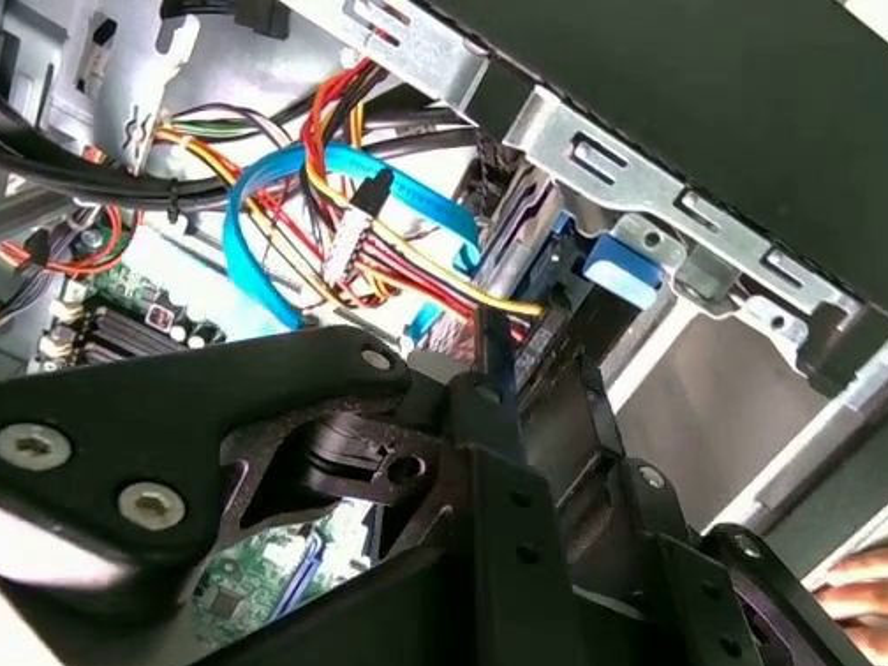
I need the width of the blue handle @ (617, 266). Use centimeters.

From the image, the width of the blue handle @ (617, 266) is estimated at 1.0cm.

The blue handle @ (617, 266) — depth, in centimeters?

In camera coordinates, the blue handle @ (617, 266) has a depth of 15.1cm.

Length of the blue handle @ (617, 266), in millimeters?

Taking its longest dimension, the blue handle @ (617, 266) measures about 17mm.

